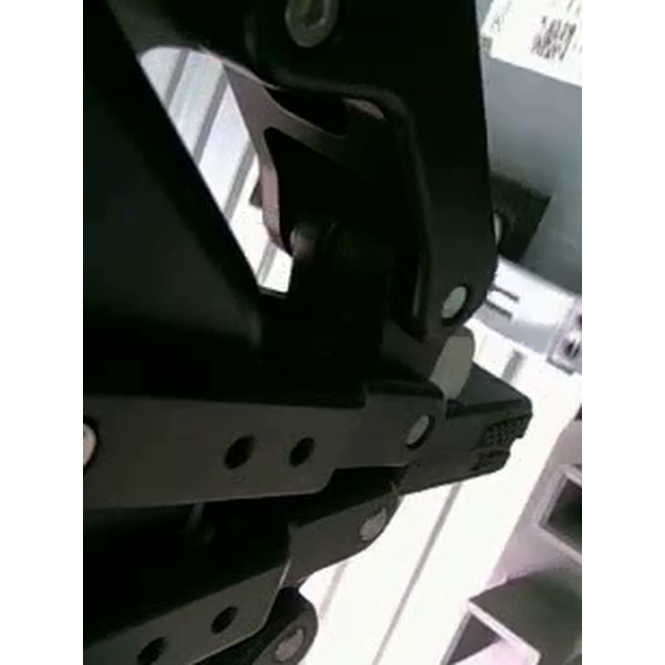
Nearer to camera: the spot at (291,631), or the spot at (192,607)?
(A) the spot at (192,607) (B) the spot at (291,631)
(A) the spot at (192,607)
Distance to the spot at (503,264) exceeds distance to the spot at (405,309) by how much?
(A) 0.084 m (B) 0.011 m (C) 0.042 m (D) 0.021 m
(A) 0.084 m
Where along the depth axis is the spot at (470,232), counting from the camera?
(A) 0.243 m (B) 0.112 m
(B) 0.112 m
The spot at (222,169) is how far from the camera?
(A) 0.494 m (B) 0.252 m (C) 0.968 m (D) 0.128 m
(A) 0.494 m
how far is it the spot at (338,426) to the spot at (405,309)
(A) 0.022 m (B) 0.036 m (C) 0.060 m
(A) 0.022 m
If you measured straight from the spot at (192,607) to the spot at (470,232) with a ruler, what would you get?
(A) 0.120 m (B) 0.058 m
(B) 0.058 m
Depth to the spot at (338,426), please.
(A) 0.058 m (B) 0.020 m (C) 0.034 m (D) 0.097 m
(D) 0.097 m
